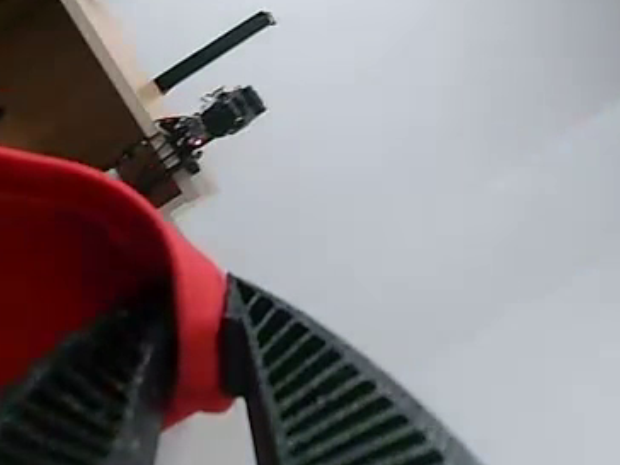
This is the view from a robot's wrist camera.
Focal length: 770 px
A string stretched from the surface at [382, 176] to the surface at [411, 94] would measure twenty-five centimetres.
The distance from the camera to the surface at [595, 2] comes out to two hundred thirteen centimetres.
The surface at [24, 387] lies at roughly ten centimetres from the camera.
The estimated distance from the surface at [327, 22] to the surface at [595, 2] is seventy-three centimetres.
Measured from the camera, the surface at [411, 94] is two hundred fifteen centimetres away.
